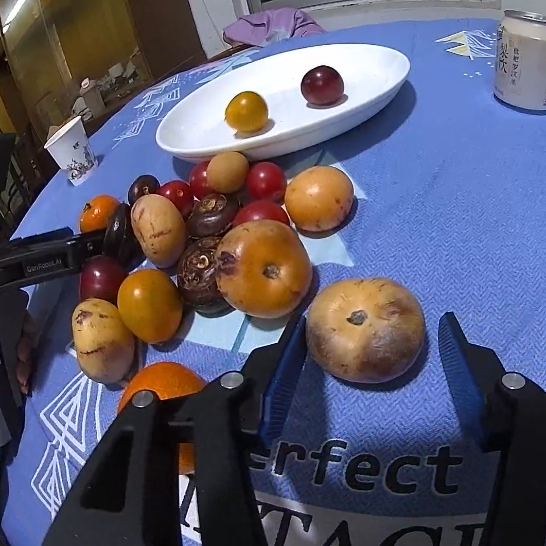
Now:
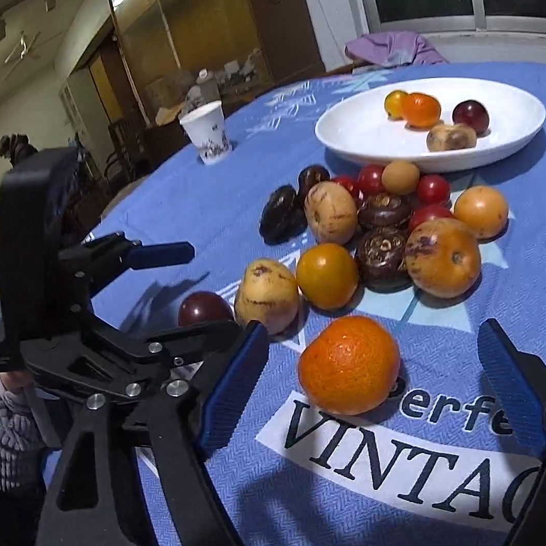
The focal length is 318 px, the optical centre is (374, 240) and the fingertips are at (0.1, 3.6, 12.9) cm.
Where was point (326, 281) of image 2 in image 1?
[142, 315]
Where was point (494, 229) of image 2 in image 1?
[334, 218]
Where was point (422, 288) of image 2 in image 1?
[241, 311]
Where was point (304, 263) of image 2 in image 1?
[121, 296]
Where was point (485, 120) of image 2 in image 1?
[339, 85]
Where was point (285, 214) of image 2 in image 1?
[125, 235]
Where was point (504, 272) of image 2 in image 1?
[349, 272]
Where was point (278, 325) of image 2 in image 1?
[118, 371]
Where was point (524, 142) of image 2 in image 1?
[381, 103]
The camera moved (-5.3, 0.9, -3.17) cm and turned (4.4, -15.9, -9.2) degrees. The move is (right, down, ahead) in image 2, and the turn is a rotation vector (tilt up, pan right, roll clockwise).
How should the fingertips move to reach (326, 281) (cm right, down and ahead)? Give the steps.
Match in image 1: (142, 315)
Lens distortion: too large to triangulate
Depth ≈ 17.5 cm
Right of the camera = (x - centre x) * depth / focal length = (326 - 374) * 17.5 / 318 = -2.6 cm
Down from the camera = (y - centre y) * depth / focal length = (281 - 240) * 17.5 / 318 = 2.3 cm
From the fingertips = (right, down, depth) - fingertips = (-2.6, 2.3, 17.5) - (0.1, 3.6, 12.9) = (-2.7, -1.3, 4.6) cm
Between the fingers? no
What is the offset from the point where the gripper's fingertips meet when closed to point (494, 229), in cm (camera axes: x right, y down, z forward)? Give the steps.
Match in image 1: (334, 218)
Lens distortion: too large to triangulate
Depth ≈ 20.0 cm
Right of the camera ≈ 7.9 cm
Down from the camera ≈ -0.7 cm
From the fingertips = (right, down, depth) - fingertips = (7.9, -0.7, 20.0) - (0.1, 3.6, 12.9) = (7.8, -4.3, 7.1) cm
Between the fingers? no
